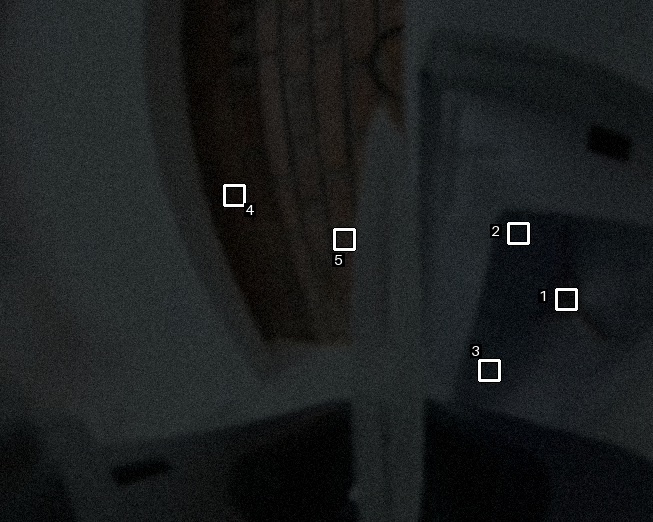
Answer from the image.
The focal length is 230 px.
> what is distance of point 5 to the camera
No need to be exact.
19 in
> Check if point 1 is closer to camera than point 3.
yes
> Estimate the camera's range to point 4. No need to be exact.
21 in
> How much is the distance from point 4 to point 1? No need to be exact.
25 in
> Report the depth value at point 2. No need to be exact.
11 in
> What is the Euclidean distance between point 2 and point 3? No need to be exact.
9 in
